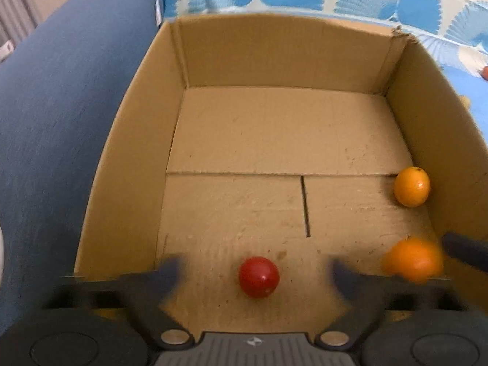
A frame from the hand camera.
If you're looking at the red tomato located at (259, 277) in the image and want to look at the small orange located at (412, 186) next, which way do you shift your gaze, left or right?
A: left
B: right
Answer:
B: right
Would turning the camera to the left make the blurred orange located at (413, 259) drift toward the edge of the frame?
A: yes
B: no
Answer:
A: yes
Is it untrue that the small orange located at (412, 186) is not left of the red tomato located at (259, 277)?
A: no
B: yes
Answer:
A: no
